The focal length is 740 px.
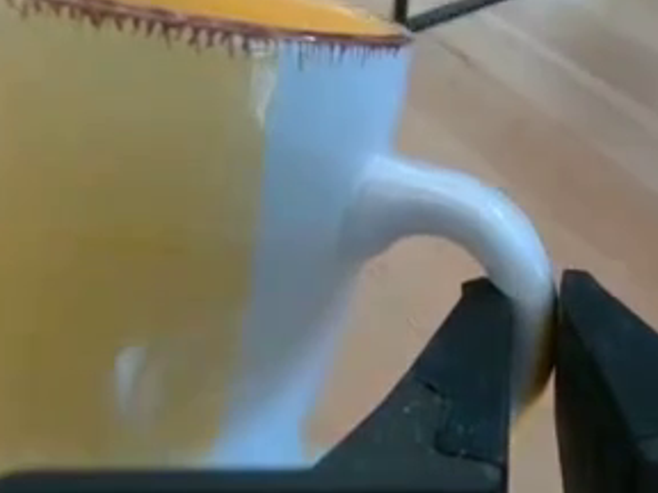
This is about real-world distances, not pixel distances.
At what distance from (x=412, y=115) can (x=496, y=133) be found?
40 mm

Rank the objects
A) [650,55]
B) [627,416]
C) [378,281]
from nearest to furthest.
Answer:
[627,416]
[378,281]
[650,55]

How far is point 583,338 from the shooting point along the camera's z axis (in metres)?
0.082

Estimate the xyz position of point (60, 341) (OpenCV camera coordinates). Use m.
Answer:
(-0.032, 0.011, 0.095)

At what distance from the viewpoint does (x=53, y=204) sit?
8.7cm

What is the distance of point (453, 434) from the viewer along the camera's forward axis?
6.4 cm

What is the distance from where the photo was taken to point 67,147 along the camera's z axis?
8.4 cm

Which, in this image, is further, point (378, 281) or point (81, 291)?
point (378, 281)

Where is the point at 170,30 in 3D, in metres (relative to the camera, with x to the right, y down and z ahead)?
(-0.017, -0.023, 0.081)

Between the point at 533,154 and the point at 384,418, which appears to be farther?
the point at 533,154

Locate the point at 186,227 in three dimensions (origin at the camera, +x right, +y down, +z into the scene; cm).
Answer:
(-1.6, -0.2, 9.1)

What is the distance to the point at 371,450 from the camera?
0.062m

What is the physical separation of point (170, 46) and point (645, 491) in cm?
6.4

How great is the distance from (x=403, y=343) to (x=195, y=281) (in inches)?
6.33

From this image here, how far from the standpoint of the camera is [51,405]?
10.0cm

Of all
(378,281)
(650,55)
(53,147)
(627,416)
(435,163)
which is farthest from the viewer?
(650,55)

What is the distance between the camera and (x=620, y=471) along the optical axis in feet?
0.202

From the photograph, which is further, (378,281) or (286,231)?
(378,281)

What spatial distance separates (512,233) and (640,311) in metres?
0.183

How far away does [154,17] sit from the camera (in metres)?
0.080

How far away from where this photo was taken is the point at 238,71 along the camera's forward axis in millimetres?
85

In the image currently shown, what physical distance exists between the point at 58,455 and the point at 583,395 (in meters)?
0.068

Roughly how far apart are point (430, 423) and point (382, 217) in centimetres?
4.0
